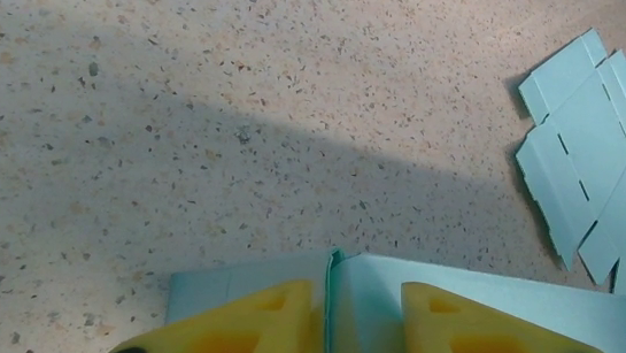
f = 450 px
> Is the paper box at column 534, row 298 leftwards compared to the claw?
Options: No | Yes
No
> How far must the end effector move forward until its tips are level with the paper box at column 534, row 298?
Options: 4 centimetres | 3 centimetres
3 centimetres
> Are my finger tips less than 24 centimetres off from the flat blanks at column 597, row 154?
Options: No | Yes
No
